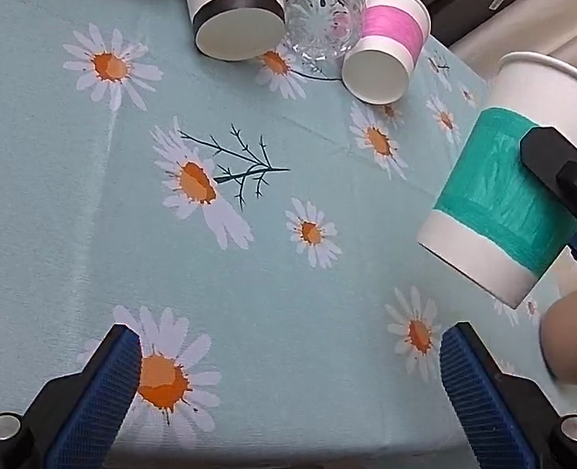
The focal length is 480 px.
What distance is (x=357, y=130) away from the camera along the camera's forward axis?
360mm

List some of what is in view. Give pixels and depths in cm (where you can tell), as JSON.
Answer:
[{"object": "glass", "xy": [324, 1]}, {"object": "brown cup", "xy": [572, 338], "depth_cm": 39.6}]

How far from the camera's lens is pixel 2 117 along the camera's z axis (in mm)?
176

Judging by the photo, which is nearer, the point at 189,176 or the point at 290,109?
the point at 189,176

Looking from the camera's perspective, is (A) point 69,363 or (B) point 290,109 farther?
(B) point 290,109

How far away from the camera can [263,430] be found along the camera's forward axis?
202 mm

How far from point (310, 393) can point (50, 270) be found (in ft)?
0.44

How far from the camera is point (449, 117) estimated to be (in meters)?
0.51

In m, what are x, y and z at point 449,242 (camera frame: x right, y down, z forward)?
(0.062, 0.004, 0.179)

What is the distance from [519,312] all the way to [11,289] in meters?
0.43

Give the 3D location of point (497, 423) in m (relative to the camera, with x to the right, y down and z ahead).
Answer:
(0.040, 0.037, 0.082)

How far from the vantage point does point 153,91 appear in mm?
240

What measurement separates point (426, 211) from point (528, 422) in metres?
0.31

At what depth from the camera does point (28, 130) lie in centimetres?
18.2

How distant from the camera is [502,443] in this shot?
0.260 feet

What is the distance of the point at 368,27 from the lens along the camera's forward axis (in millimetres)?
355

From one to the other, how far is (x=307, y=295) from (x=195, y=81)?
13.5 cm

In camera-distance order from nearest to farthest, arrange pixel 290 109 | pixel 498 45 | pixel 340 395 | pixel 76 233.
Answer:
pixel 76 233 → pixel 340 395 → pixel 290 109 → pixel 498 45
